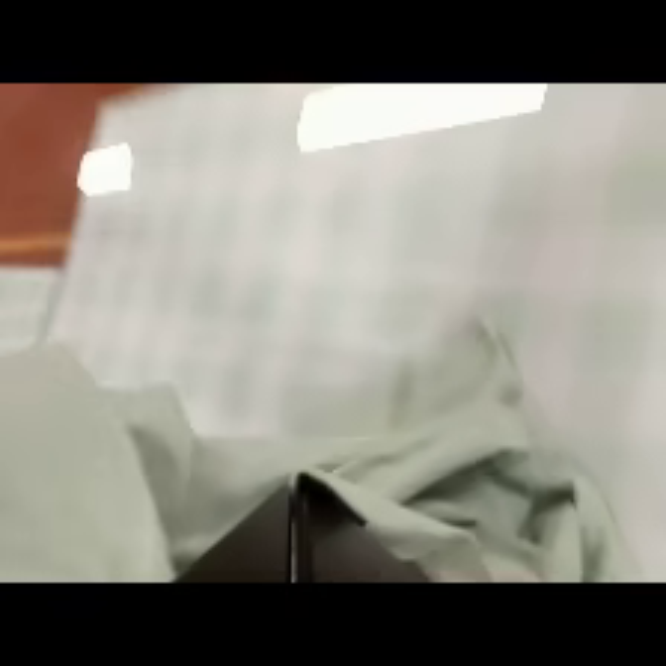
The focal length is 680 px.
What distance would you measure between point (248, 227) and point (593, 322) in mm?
315

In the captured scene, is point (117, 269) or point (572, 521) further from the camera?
point (117, 269)

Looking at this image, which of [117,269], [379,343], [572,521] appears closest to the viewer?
[572,521]

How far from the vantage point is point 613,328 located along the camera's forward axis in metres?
0.372

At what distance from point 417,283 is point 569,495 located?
170 mm

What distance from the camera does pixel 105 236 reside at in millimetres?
765

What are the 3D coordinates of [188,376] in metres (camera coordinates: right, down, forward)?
(-0.091, 0.004, 0.617)

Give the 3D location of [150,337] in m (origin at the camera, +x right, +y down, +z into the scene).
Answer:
(-0.136, -0.034, 0.666)

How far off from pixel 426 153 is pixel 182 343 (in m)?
0.280

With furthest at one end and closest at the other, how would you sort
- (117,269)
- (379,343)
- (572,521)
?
(117,269)
(379,343)
(572,521)

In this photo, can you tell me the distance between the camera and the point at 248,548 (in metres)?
0.146

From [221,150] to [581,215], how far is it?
371 millimetres

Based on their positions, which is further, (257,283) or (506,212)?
(257,283)

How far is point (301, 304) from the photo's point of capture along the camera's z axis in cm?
53.6

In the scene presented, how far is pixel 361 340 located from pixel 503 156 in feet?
0.502

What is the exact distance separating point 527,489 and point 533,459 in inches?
0.68

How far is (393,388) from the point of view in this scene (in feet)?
1.510

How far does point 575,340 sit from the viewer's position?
0.385 m

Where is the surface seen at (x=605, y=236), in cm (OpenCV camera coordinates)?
(17.6, -7.6, 38.1)

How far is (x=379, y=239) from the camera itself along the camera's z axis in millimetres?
490

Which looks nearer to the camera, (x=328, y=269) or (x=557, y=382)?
(x=557, y=382)

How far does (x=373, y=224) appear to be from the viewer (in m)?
0.496

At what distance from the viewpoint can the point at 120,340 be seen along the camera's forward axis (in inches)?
27.56
